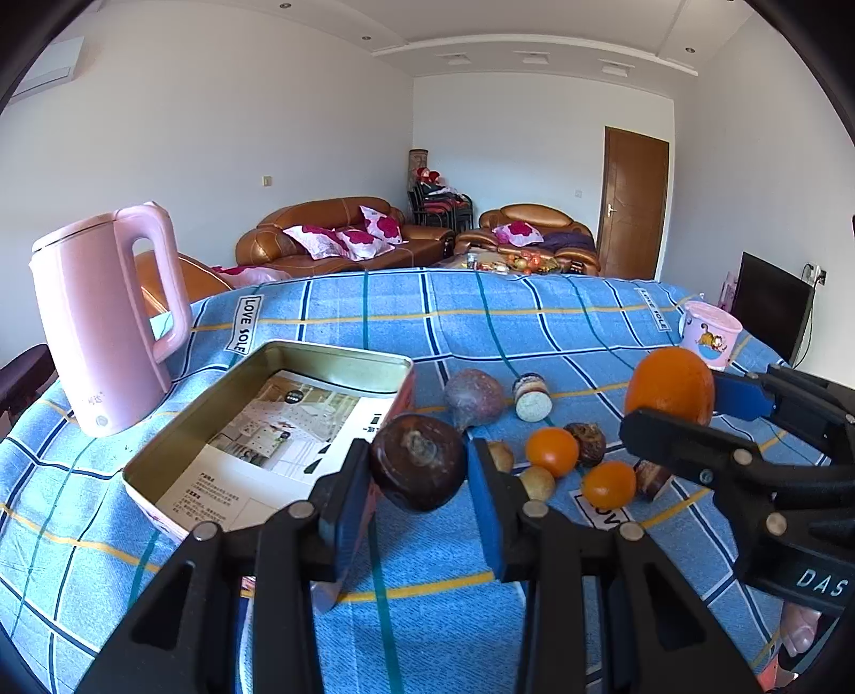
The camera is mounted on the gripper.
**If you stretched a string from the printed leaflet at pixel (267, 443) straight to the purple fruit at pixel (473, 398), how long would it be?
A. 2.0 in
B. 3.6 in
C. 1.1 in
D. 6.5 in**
D

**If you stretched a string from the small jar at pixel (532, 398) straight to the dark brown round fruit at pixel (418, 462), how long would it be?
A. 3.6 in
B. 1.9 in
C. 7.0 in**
C

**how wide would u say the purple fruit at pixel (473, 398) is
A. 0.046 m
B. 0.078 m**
A

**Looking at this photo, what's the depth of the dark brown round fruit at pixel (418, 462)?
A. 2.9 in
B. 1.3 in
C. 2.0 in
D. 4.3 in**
D

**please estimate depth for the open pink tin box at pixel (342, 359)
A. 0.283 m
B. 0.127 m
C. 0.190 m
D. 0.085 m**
A

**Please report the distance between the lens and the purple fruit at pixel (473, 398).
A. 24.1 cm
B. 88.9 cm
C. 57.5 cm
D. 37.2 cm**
A

